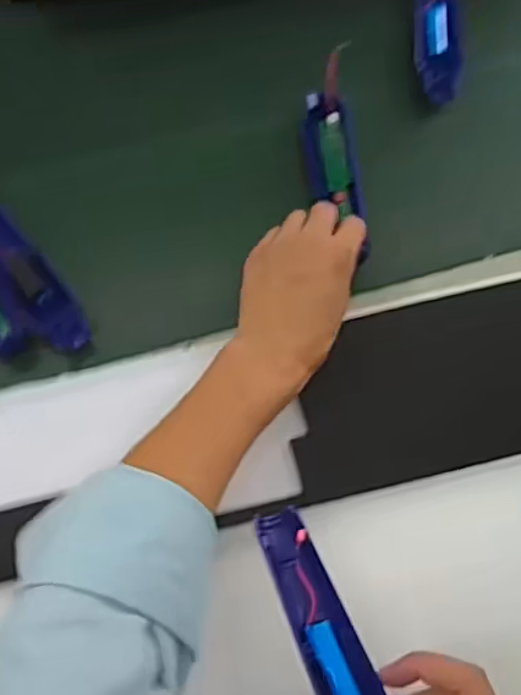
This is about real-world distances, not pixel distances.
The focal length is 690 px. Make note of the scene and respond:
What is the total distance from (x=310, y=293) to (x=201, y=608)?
21.1cm

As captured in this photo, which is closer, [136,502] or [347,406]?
[136,502]

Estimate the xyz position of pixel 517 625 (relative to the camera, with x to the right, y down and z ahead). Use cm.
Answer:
(18.8, 20.4, 47.1)

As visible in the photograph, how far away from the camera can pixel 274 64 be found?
0.673m

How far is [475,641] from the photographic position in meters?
0.477

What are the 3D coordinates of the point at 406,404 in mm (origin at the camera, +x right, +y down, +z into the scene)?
(114, 47, 534)

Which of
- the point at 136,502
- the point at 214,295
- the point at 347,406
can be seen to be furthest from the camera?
the point at 214,295

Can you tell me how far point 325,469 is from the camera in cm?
53.1

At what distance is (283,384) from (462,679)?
198 mm

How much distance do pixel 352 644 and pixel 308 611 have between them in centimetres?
3.2

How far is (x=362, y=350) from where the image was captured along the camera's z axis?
53.9 cm

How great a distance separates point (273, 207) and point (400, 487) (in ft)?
0.948

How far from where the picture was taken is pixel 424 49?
0.657 meters

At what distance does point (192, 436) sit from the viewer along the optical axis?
39.8 cm

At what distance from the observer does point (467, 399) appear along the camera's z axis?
1.728 feet

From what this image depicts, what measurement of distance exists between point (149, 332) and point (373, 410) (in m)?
0.193

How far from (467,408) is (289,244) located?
183 millimetres

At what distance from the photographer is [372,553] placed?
514 mm

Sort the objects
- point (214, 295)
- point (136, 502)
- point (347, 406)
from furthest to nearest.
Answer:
1. point (214, 295)
2. point (347, 406)
3. point (136, 502)

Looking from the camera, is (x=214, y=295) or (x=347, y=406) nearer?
(x=347, y=406)

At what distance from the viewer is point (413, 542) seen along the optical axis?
1.675ft

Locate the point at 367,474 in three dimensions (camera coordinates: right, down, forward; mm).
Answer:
(84, 102, 530)
